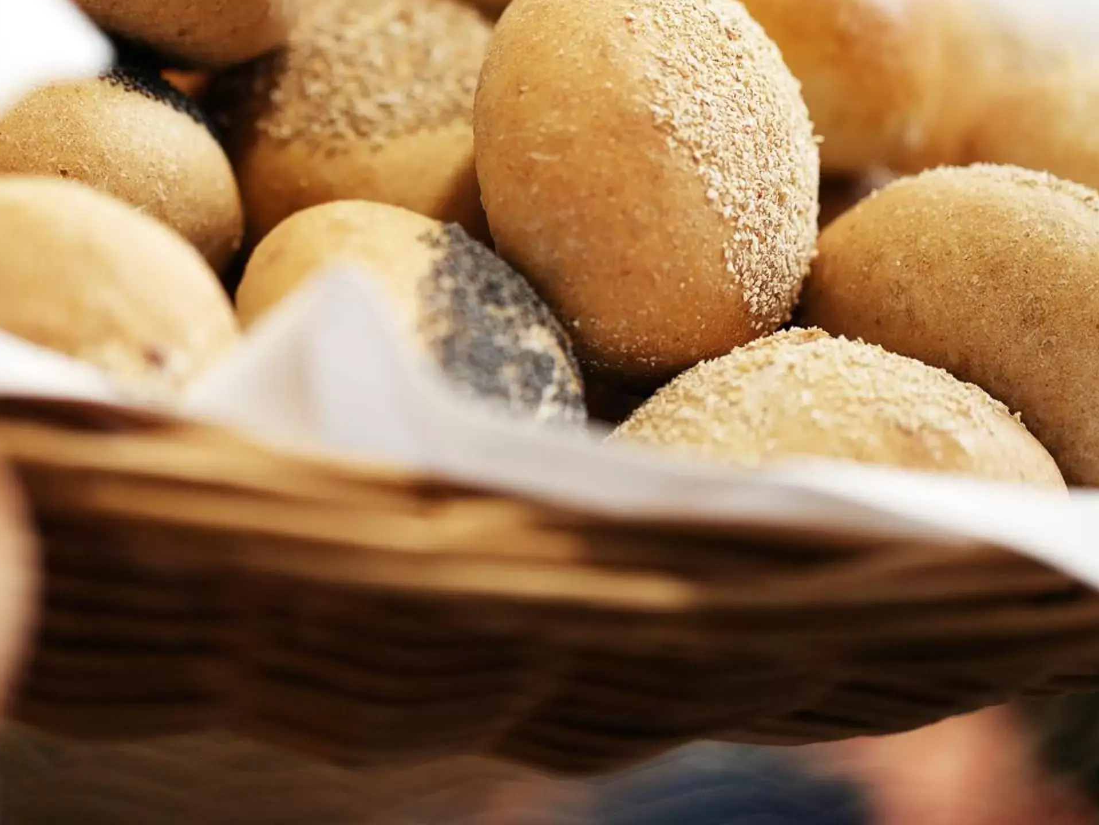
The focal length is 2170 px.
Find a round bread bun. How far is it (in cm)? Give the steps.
Position in the image: (838, 411)
Edge pixels: (646, 401), (1048, 452)
Size in the image = √((1048 - 646)² + (452 - 401)²) = 405 px
Real size ≈ 9.0 cm
Depth = focal length × real size / size in the image = 2170 × 9.0 / 405 = 48.2 cm
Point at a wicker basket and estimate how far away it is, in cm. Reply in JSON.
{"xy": [498, 609], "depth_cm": 39.9}
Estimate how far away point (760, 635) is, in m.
0.412
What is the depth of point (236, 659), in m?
0.422
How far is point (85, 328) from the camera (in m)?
0.440
